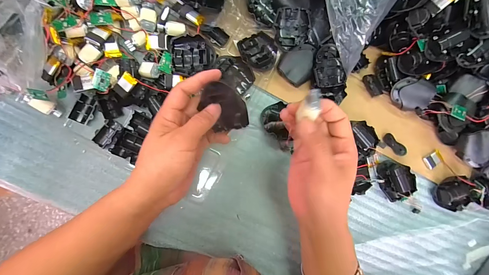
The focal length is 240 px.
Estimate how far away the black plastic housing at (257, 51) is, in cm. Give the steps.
Opposite edges: (251, 34), (269, 70)
True size ≈ 5.9 cm
Size in pixels = sqrt((269 - 251)^2 + (70 - 34)^2) = 40 px
Distance = focal length * true size / size in pixels = 240 * 5.9 / 40 = 35.4 cm
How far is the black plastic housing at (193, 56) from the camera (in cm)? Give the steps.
Opposite edges: (171, 55), (216, 55)
True size ≈ 6.1 cm
Size in pixels = 216 - 171 = 45 px
Distance = focal length * true size / size in pixels = 240 * 6.1 / 45 = 32.5 cm
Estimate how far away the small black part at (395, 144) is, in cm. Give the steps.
Opposite edges: (384, 135), (405, 155)
True size ≈ 4.6 cm
Size in pixels = sqrt((405 - 384)^2 + (155 - 135)^2) = 29 px
Distance = focal length * true size / size in pixels = 240 * 4.6 / 29 = 38.1 cm
